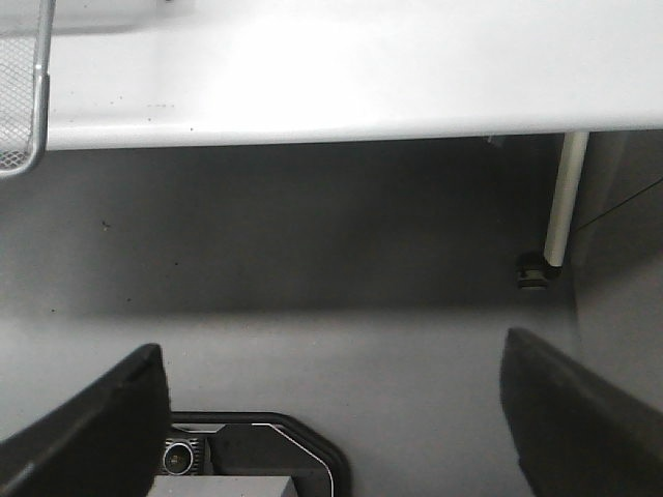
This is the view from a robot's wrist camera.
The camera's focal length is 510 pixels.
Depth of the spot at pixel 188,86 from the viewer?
roughly 387 mm
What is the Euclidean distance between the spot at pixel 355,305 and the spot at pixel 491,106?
roughly 735 mm
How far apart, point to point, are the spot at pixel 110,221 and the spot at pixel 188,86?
roughly 808 mm
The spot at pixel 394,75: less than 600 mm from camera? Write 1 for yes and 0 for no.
1
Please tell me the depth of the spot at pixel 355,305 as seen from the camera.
roughly 1063 mm
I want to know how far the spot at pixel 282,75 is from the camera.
roughly 387 mm
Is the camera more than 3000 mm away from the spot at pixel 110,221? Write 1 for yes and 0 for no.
0
